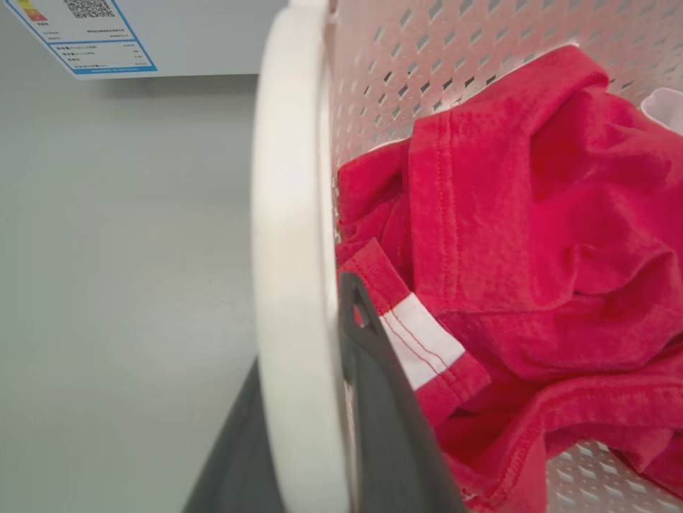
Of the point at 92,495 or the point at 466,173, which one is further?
the point at 92,495

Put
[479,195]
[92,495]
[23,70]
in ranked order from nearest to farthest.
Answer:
[479,195]
[92,495]
[23,70]

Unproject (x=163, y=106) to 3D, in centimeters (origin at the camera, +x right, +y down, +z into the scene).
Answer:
(-14.9, -12.6, 28.5)

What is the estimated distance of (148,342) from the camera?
0.855 ft

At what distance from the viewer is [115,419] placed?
0.245 meters

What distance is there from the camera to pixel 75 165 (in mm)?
270

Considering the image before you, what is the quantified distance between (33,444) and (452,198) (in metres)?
0.337

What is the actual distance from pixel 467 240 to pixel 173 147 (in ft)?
0.826

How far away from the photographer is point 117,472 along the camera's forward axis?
0.222 metres

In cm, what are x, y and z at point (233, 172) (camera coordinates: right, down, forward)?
(-8.9, -7.0, 28.7)

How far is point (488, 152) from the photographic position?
0.139 metres

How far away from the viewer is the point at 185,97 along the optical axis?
0.947 ft

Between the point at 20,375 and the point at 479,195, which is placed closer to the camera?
the point at 479,195

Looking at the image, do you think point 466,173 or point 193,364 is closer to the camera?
point 466,173

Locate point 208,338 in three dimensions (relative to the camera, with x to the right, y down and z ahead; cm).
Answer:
(-10.5, 6.5, 26.8)

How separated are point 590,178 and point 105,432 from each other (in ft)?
1.112

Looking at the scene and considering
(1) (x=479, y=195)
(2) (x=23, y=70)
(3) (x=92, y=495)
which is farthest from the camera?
(2) (x=23, y=70)

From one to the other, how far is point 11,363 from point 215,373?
160 millimetres

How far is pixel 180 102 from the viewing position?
288 millimetres

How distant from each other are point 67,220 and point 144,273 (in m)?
0.076

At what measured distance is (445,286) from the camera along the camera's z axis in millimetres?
136

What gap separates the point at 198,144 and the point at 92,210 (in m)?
0.101

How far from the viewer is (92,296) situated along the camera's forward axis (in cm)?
26.0
